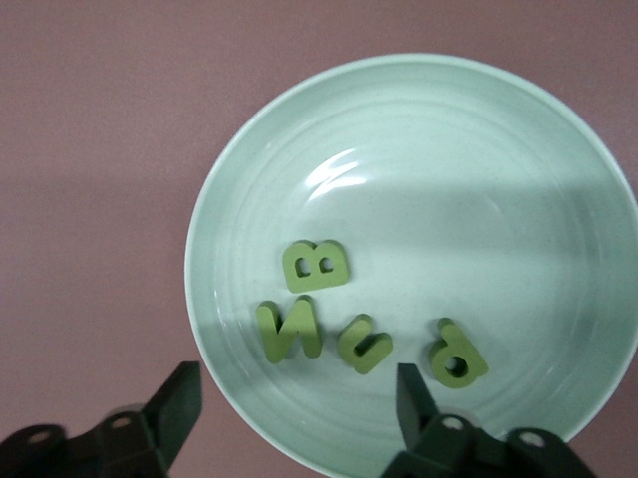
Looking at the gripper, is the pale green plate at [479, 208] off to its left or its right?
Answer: right
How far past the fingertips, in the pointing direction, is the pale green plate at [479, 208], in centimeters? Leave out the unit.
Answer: 2.4
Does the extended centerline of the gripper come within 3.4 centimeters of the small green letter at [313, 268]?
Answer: No.
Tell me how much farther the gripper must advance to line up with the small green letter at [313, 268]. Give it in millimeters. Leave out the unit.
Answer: 32
